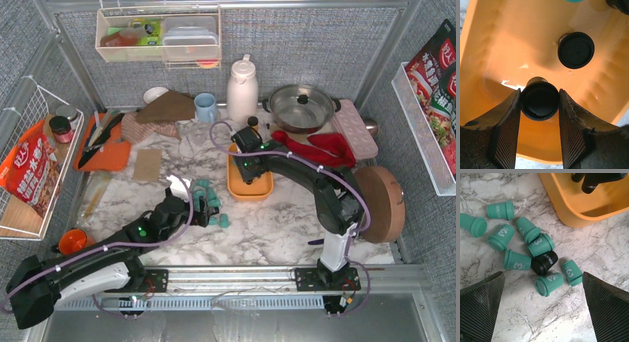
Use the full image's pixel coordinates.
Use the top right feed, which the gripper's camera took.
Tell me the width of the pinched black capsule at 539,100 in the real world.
Around 1.3 inches across.

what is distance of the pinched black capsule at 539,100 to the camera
That's 5.2 inches.

